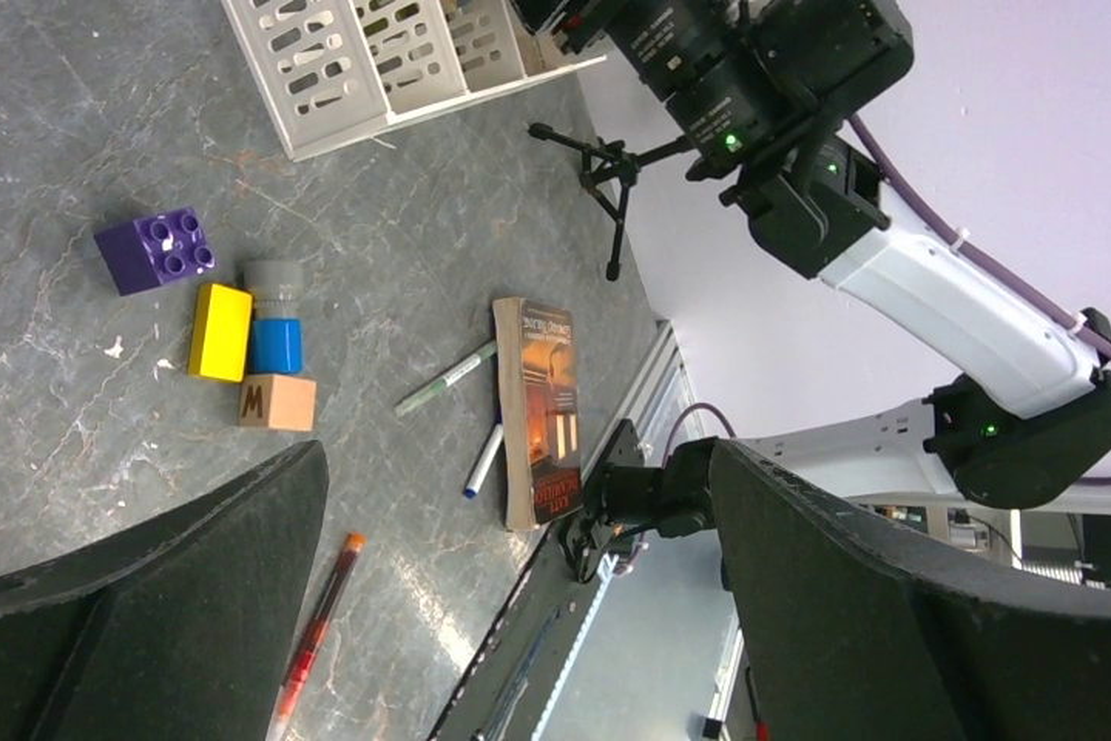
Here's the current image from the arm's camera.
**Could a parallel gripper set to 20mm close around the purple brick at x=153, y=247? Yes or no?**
no

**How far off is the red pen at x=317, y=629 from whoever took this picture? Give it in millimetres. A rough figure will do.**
Seen from the camera, the red pen at x=317, y=629 lies at a depth of 406mm.

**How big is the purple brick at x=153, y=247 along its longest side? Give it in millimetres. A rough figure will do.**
The longest visible dimension of the purple brick at x=153, y=247 is 48mm.

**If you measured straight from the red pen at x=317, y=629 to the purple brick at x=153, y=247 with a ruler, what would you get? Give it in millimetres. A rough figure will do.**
The Euclidean distance from the red pen at x=317, y=629 to the purple brick at x=153, y=247 measures 241mm.

